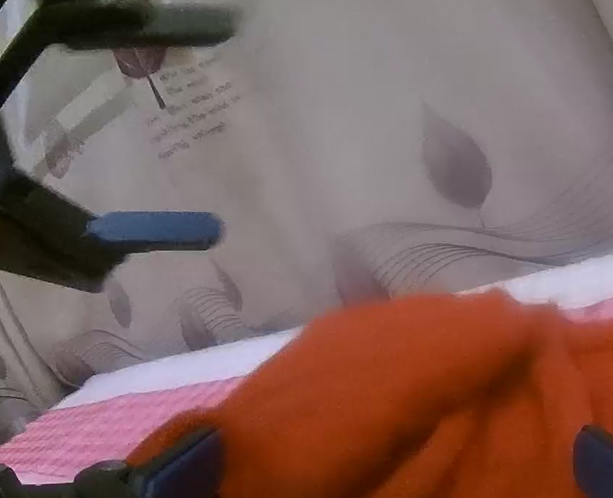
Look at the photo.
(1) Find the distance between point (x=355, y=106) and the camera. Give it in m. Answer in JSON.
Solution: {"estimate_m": 0.440}
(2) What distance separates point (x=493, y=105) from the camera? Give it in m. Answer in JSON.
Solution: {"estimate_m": 0.380}
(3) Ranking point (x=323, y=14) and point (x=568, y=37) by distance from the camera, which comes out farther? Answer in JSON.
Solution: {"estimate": "point (x=323, y=14)"}
